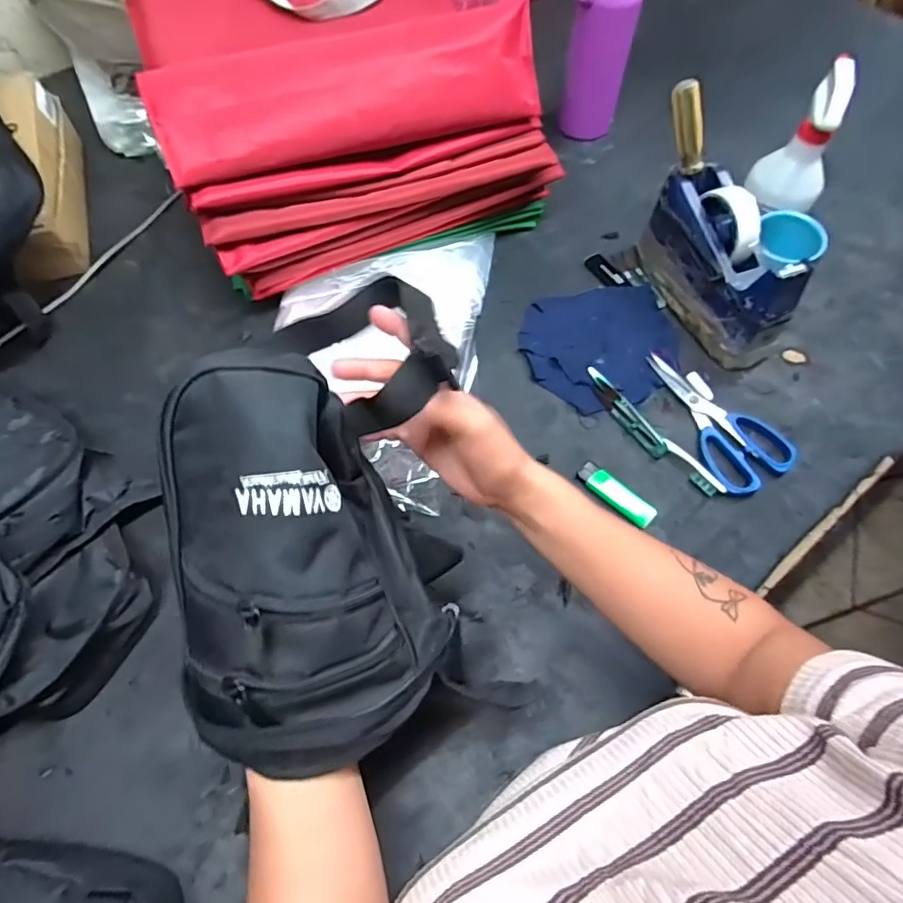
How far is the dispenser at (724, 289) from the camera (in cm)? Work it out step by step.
Endpoints: (659, 192), (783, 331)
Real span ≈ 20.3 cm
Apparent span = √((783 - 659)² + (331 - 192)²) = 186 px
Focal length ≈ 530 px
Distance = focal length · real span / apparent span = 530 · 20.3 / 186 = 57.8 cm
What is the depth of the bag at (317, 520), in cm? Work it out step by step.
Endpoints: (302, 319), (330, 772)
Real span ≈ 27.3 cm
Apparent span = √((330 - 302)² + (772 - 319)²) = 454 px
Distance = focal length · real span / apparent span = 530 · 27.3 / 454 = 31.9 cm
